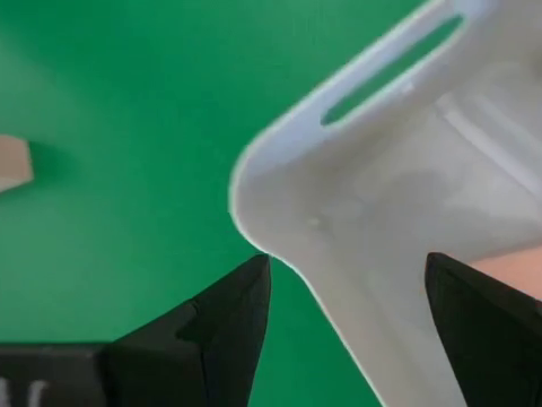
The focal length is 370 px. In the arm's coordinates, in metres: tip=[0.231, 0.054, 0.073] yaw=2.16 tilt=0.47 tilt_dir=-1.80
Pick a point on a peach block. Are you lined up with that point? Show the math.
Peach block: pixel (541, 271)
Where the gripper would land: (381, 240)
Error right in the picture ≈ 0.066 m
Error up in the picture ≈ -0.008 m
Picture right, in the arm's axes = (cos(yaw), sin(yaw)) = (cos(2.16), sin(2.16)) = (-0.556, 0.831)
Picture up, in the arm's axes = (-sin(yaw), cos(yaw)) = (-0.831, -0.556)
Move = error right · picture right + error up · picture up = 0.066 · (-0.556, 0.831) + (-0.008) · (-0.831, -0.556) = (-0.030, 0.059) m
Target = tip + move = (0.231, 0.054) + (-0.030, 0.059) = (0.201, 0.113) m
Distance to move = √((-0.030)² + 0.059²) = 0.066 m
Lined up (within 0.02 m)? 0.066 ≥ 0.02, so no
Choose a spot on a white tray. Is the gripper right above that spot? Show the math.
White tray: pixel (321, 170)
Where the gripper would land: (381, 240)
Error right in the picture ≈ -0.029 m
Error up in the picture ≈ 0.035 m
Picture right, in the arm's axes = (cos(yaw), sin(yaw)) = (cos(2.16), sin(2.16)) = (-0.556, 0.831)
Picture up, in the arm's axes = (-sin(yaw), cos(yaw)) = (-0.831, -0.556)
Move = error right · picture right + error up · picture up = -0.029 · (-0.556, 0.831) + 0.035 · (-0.831, -0.556) = (-0.013, -0.044) m
Target = tip + move = (0.231, 0.054) + (-0.013, -0.044) = (0.218, 0.010) m
Distance to move = √((-0.013)² + (-0.044)²) = 0.046 m
Lined up (within 0.02 m)? 0.046 ≥ 0.02, so no
